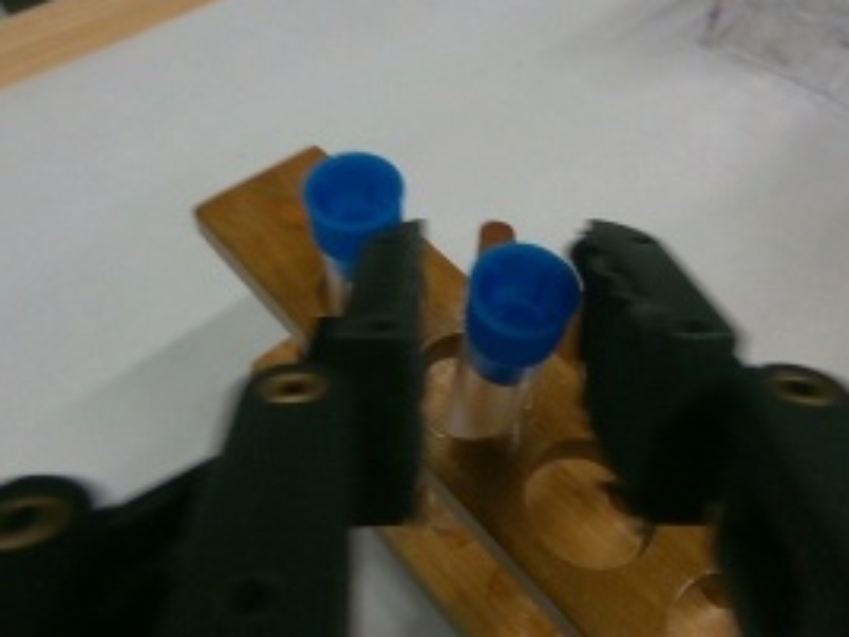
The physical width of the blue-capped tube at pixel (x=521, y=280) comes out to 0.4 inches.
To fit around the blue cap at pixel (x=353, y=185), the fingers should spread 0.6 inches.
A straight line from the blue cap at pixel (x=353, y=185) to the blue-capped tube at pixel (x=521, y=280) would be 1.2 inches long.
